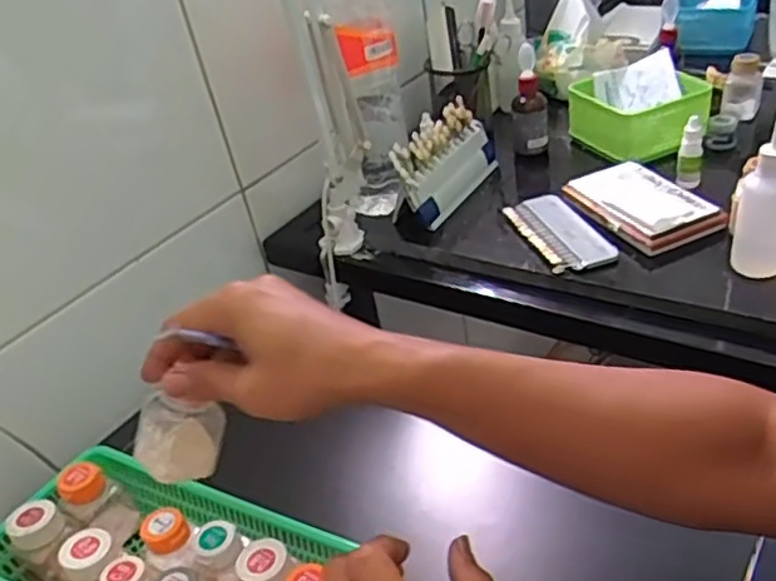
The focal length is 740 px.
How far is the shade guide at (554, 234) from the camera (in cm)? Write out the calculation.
Opposite edges: (503, 210), (618, 258)
Real span ~ 12.8 cm
Apparent span = sqrt((618 - 503)**2 + (258 - 210)**2) = 125 px
Depth = focal length * real span / apparent span = 740 * 12.8 / 125 = 75.8 cm
